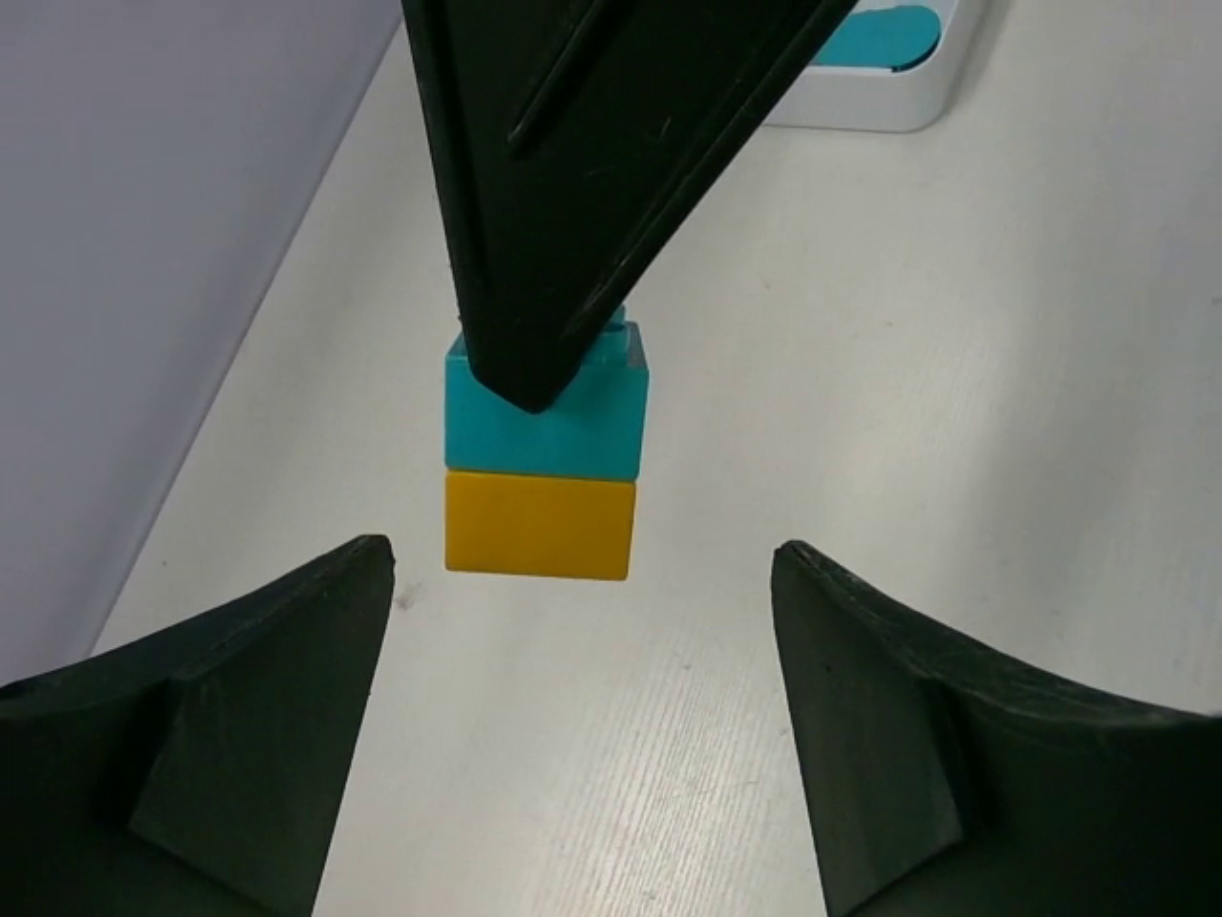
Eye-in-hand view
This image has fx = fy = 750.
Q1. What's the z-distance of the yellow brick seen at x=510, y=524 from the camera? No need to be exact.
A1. 12 cm

